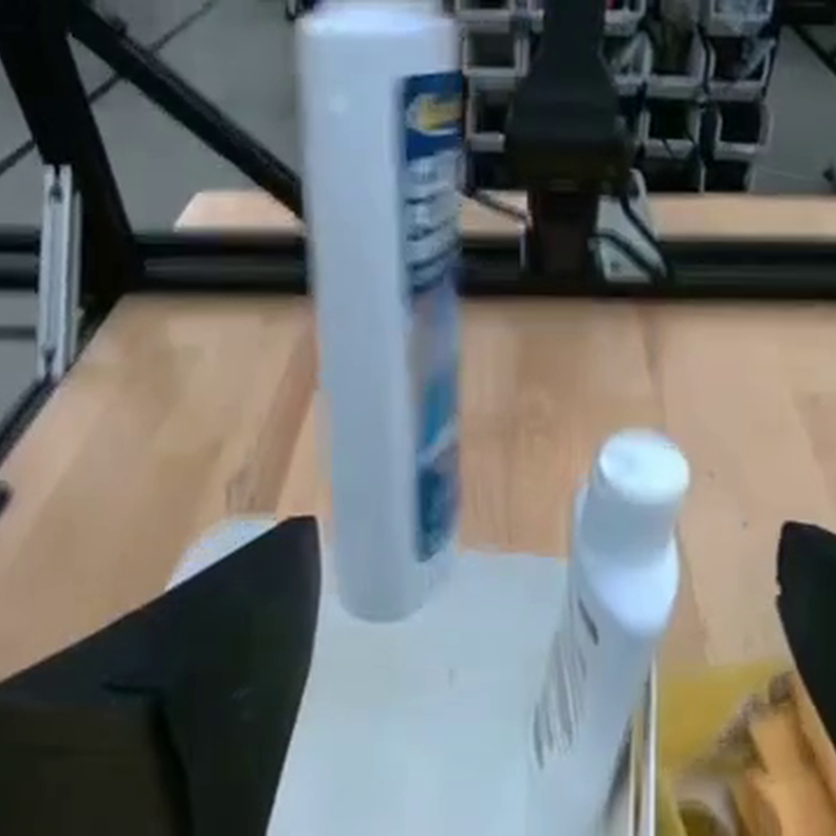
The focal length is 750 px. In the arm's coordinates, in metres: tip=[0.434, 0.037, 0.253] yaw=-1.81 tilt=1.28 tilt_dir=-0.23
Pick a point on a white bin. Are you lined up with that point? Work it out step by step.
White bin: pixel (460, 639)
Spot straight below the gripper: below the picture
Offset right in the picture ≈ -0.029 m
Offset up in the picture ≈ 0.154 m
Picture right, in the arm's axes = (cos(yaw), sin(yaw)) = (cos(-1.81), sin(-1.81)) = (-0.237, -0.972)
Picture up, in the arm's axes = (-sin(yaw), cos(yaw)) = (0.972, -0.237)
Move = offset right × picture right + offset up × picture up = -0.029 × (-0.237, -0.972) + 0.154 × (0.972, -0.237) = (0.157, -0.008) m
Goal = tip + move = (0.434, 0.037) + (0.157, -0.008) = (0.591, 0.029) m
Length of the move = √(0.157² + (-0.008)²) = 0.157 m
Lined up (within 0.02 m)? 0.157 ≥ 0.02, so no
